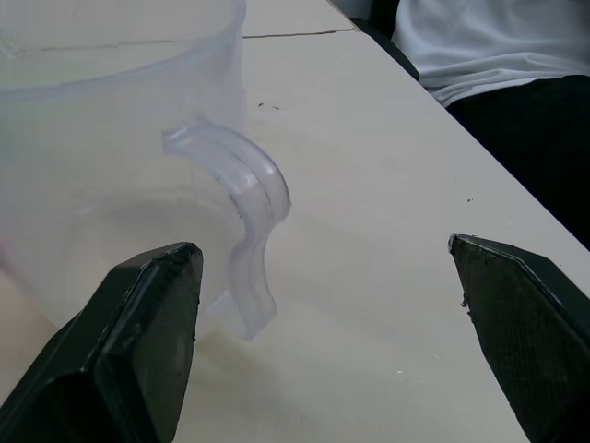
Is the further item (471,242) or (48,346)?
(471,242)

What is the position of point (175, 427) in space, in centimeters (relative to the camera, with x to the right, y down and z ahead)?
(-2.3, 4.1, 7.1)

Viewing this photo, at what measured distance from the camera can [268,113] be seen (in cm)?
23.7

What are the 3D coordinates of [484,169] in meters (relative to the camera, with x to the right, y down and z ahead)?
(0.127, -0.034, 0.238)

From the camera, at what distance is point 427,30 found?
2.234 ft

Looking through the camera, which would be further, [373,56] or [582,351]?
[373,56]

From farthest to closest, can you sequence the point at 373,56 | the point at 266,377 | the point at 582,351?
the point at 373,56, the point at 266,377, the point at 582,351

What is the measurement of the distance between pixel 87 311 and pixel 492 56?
2.307ft

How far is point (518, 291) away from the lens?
0.230 feet

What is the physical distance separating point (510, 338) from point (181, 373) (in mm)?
68

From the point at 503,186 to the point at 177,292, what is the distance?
0.219 m

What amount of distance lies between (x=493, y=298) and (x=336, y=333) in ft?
0.234

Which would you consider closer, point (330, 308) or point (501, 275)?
point (501, 275)

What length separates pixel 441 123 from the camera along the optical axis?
0.923ft

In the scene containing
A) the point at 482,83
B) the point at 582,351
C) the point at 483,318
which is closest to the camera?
the point at 582,351

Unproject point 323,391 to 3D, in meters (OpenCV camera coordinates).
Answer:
(0.011, 0.060, 0.127)

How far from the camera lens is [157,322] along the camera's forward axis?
0.213ft

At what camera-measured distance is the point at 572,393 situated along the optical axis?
0.058 meters

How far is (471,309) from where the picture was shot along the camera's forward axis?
0.091 m

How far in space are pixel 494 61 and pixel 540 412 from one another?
654mm

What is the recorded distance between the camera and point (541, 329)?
0.064 meters

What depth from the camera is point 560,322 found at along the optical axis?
0.060 meters
